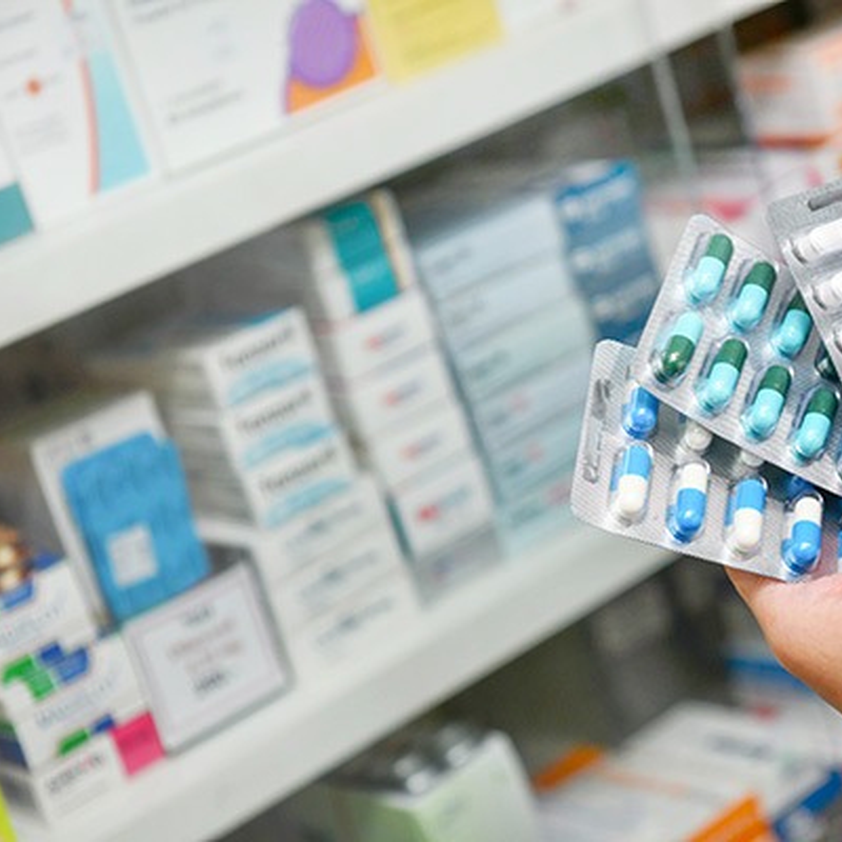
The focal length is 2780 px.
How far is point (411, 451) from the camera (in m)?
0.977
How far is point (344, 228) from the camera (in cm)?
95.2
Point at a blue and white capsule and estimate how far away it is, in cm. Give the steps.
Pixel: (689, 502)
Edges: (680, 542), (695, 462)
Span in the image = √((695 - 680)² + (542 - 462)²) = 81 px
True span ≈ 2.3 cm
Distance from the camera = focal length × true span / span in the image = 2780 × 2.3 / 81 = 78.9 cm
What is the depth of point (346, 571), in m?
0.958
